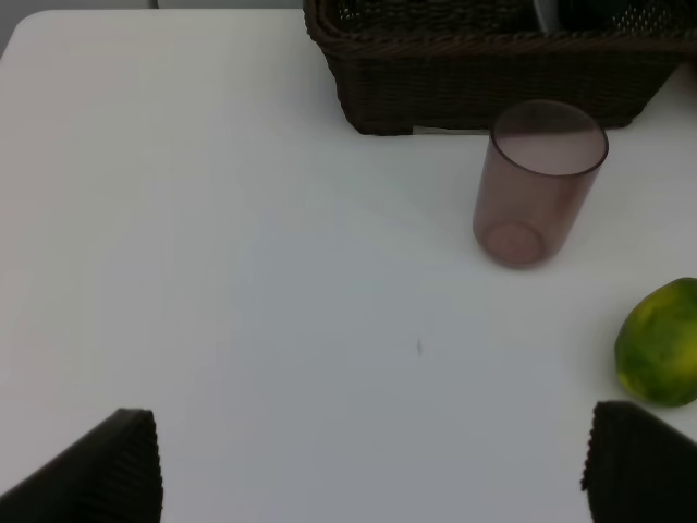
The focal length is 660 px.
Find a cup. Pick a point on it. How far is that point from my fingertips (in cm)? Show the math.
Where the fingertips would meet: pixel (372, 426), depth ≈ 12.4 cm
Cup: pixel (539, 181), depth ≈ 36.9 cm
Ahead = object depth - fingertip depth = 36.9 - 12.4 = 24.5 cm
Right of the fingertips ≈ 10.0 cm
Down from the fingertips ≈ -7.7 cm
Total distance = √(ahead² + right² + down²) = √(24.5² + 10.0² + (-7.7)²) = 27.6 cm
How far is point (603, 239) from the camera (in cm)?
46.1
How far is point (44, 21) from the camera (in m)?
0.612
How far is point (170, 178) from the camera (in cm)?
49.0
